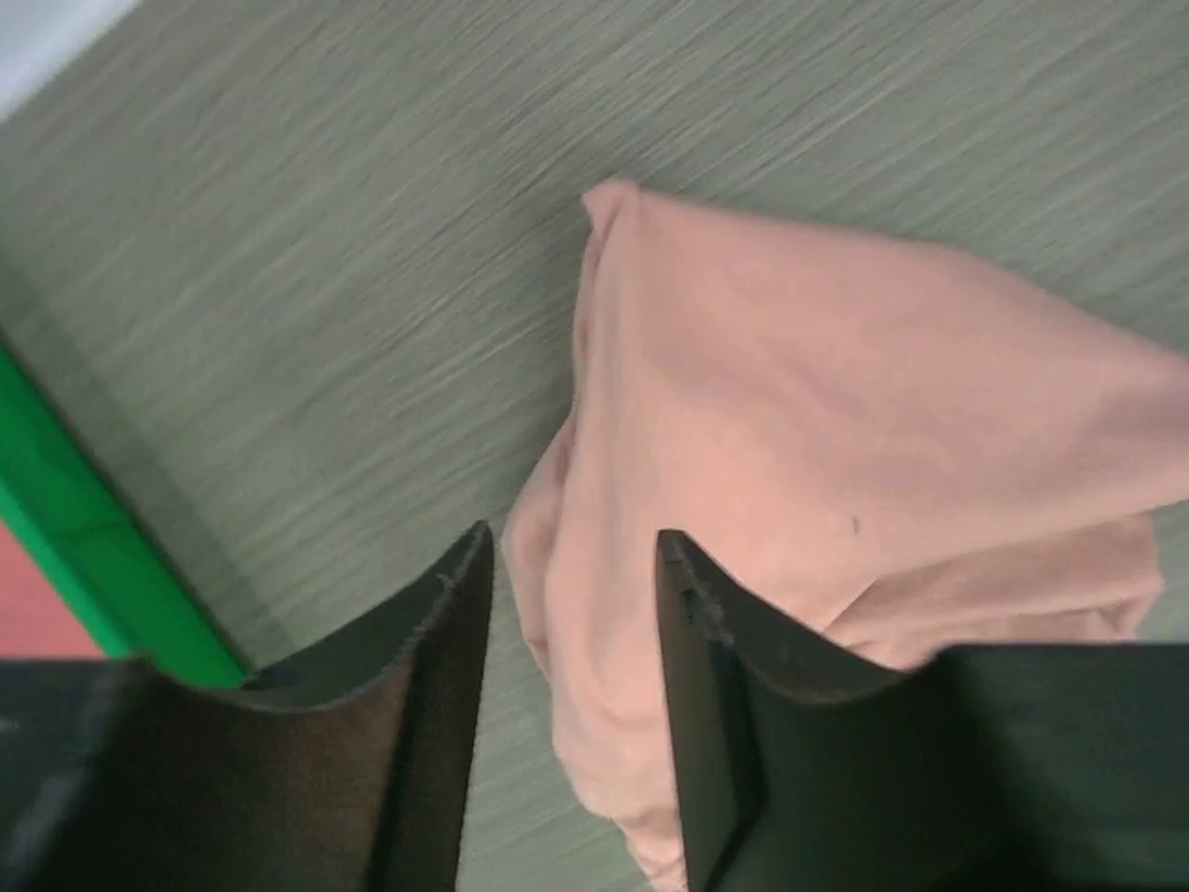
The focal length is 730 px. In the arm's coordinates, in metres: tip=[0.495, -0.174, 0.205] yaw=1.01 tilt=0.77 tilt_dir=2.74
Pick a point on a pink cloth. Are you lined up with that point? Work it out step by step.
Pink cloth: at (918, 450)
Spot straight below the gripper: (628, 468)
Offset right in the image ~ 0.101 m
Offset up in the image ~ 0.004 m
Image right, in the arm's axes = (cos(yaw), sin(yaw)) = (cos(1.01), sin(1.01)) = (0.532, 0.847)
Image up, in the arm's axes = (-sin(yaw), cos(yaw)) = (-0.847, 0.532)
Move = offset right * image right + offset up * image up = 0.101 * (0.532, 0.847) + 0.004 * (-0.847, 0.532) = (0.050, 0.088) m
New position = tip + move = (0.495, -0.174) + (0.050, 0.088) = (0.545, -0.086) m
Length of the move = sqrt(0.050**2 + 0.088**2) = 0.101 m
Lined up (within 0.02 m)? 0.101 >= 0.02, so no
